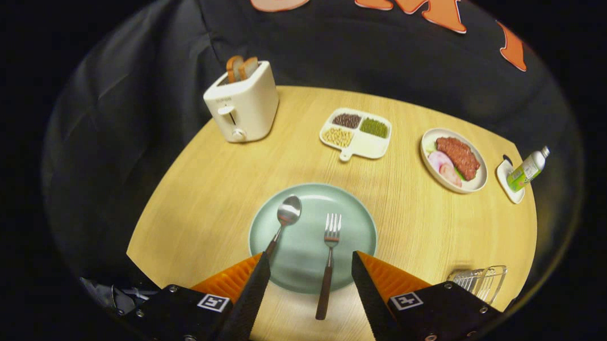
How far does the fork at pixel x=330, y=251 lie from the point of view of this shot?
Approximately 27.4 cm.
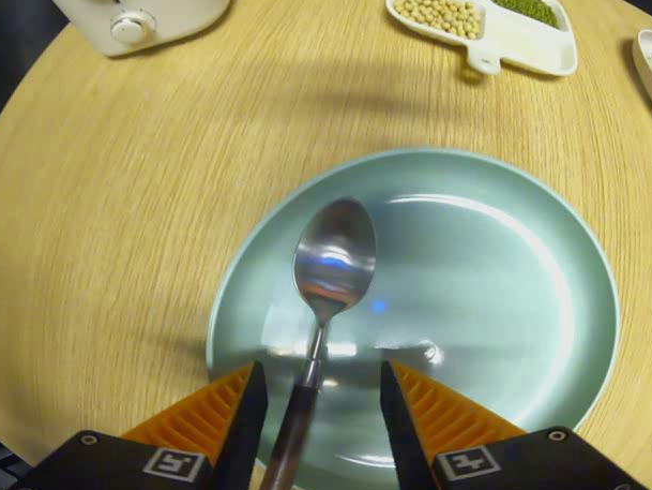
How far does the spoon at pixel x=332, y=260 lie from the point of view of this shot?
Approximately 16.8 cm.
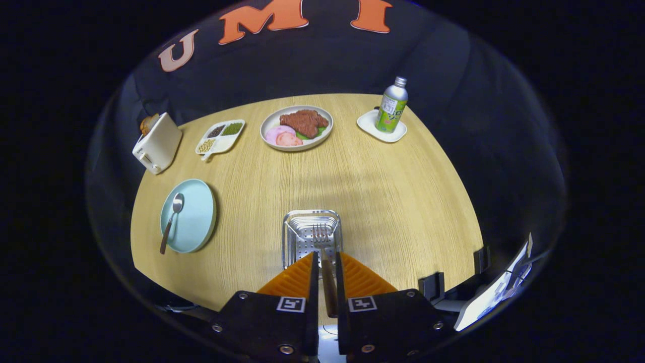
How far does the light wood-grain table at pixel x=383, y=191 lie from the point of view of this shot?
Approximately 34.8 cm.
